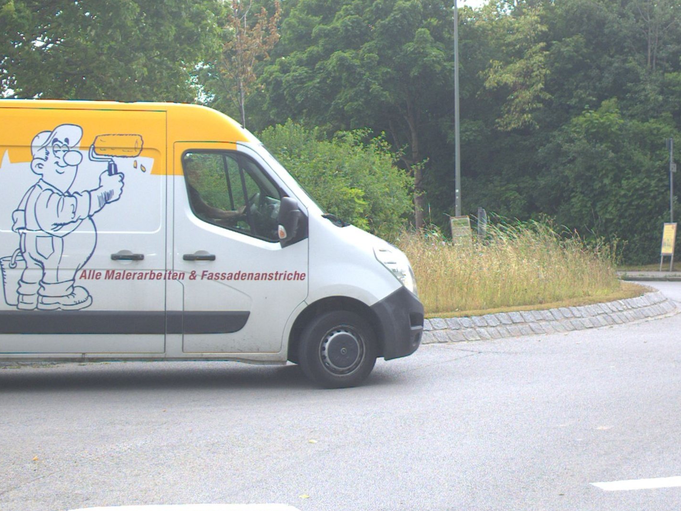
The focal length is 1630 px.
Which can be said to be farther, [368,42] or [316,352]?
[368,42]

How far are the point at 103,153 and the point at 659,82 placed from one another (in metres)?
34.4

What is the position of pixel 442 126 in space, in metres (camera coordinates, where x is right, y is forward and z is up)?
(3.27, 52.05, 4.10)

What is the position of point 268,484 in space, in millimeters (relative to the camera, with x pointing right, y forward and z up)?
(-412, 9355, -1303)

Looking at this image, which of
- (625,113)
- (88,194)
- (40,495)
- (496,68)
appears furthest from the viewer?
(496,68)

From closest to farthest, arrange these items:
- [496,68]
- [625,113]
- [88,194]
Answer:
[88,194] → [625,113] → [496,68]

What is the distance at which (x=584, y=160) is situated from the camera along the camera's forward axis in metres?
45.2

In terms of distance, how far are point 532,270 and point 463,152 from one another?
31040mm

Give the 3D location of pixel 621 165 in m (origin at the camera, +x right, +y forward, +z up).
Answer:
(7.60, 44.00, 2.40)

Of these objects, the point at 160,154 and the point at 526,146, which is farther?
the point at 526,146

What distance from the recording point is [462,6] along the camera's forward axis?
4800cm

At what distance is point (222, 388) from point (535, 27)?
3814cm

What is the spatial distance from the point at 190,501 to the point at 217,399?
4614 mm

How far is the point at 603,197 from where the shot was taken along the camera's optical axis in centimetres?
4437

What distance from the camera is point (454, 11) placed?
4801 centimetres

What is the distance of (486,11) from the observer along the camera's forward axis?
156 ft

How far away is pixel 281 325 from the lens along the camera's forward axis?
13982 millimetres

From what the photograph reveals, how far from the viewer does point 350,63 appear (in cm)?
4610

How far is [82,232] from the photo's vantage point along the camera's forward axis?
1334cm

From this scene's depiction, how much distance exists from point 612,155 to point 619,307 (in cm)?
2427

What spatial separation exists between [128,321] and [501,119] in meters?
35.7

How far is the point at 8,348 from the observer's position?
43.7ft

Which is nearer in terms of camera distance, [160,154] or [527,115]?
[160,154]
